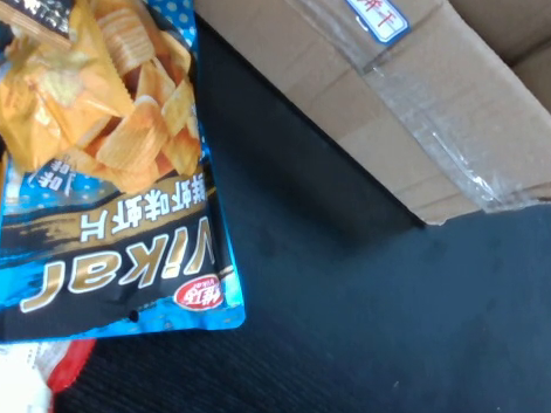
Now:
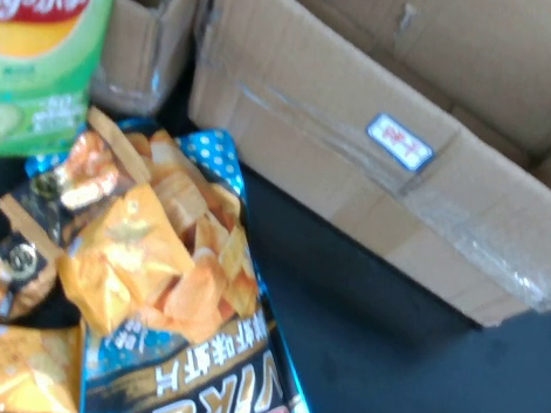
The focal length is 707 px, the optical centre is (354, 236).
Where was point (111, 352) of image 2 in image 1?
[34, 190]
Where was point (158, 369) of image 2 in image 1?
[84, 215]
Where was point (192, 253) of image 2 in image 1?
[133, 98]
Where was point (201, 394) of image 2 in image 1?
[129, 248]
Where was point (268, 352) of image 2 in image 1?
[204, 217]
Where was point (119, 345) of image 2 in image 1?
[43, 185]
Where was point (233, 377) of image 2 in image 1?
[165, 235]
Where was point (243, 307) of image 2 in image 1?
[183, 166]
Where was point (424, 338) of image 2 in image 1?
[365, 229]
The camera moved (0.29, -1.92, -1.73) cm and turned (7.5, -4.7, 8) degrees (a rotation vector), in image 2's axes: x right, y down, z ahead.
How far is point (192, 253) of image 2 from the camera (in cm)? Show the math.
Match in image 1: (133, 98)
Lens distortion: small
Without the rotation = (133, 98) rotated by (-7.5, 4.7, -8) degrees = (188, 221)
Disparity in y = 221 − 253 = -32 px
Pixels from centre = 221 − 236 = -15 px
Depth = (focal length × move down − pixels from centre × move ahead) ÷ disparity = (707 × (-1.92) − (-15) × (-1.73)) ÷ (-32) = (-1357.44 − 25.95) ÷ (-32) = -1383.39 ÷ (-32) = 43.2 cm
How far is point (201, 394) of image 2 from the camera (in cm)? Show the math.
Match in image 1: (129, 248)
Lens distortion: small
Without the rotation = (129, 248) rotated by (-7.5, 4.7, -8) degrees = (199, 367)
Disparity in y = 367 − 394 = -27 px
Pixels from centre = 367 − 236 = 131 px
Depth = (focal length × move down − pixels from centre × move ahead) ÷ disparity = (707 × (-1.92) − 131 × (-1.73)) ÷ (-27) = (-1357.44 − (-226.63)) ÷ (-27) = -1130.81 ÷ (-27) = 41.9 cm
